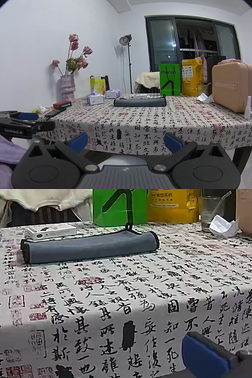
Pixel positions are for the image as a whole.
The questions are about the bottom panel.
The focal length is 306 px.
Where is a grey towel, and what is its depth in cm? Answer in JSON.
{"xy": [89, 247], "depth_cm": 62.1}
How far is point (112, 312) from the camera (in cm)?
38.0
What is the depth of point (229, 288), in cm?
42.6
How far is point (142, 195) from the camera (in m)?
1.018
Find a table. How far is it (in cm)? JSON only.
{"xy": [128, 306], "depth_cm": 39.2}
